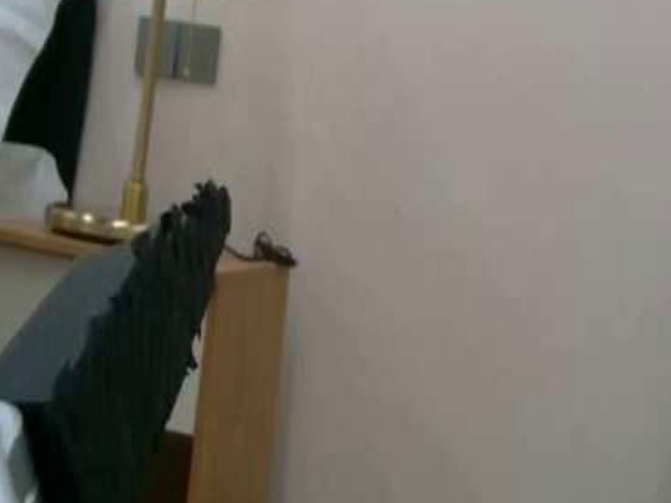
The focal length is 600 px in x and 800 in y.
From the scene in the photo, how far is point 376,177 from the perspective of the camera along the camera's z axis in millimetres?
1106

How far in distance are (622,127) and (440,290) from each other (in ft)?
1.30

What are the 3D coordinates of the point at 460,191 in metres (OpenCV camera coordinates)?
(0.231, -0.082, 1.065)

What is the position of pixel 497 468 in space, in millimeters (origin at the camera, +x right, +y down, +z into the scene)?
(292, 293, 1048)

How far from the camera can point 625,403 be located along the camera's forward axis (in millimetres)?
984

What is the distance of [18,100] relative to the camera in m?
1.13

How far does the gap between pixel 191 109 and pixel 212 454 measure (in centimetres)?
56.0

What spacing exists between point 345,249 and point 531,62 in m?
0.43

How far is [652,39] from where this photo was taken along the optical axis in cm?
97.2

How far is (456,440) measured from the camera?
42.02 inches

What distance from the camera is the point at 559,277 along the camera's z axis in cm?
101.7

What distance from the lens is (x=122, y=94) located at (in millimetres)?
1212

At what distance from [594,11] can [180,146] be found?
80.3cm

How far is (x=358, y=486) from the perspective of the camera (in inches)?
43.76

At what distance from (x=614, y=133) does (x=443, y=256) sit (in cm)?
34.9

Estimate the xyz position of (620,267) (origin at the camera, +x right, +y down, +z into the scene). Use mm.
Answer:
(502, 23, 987)

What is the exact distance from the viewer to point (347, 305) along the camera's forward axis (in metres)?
1.12

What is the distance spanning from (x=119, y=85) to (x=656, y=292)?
1.05 m
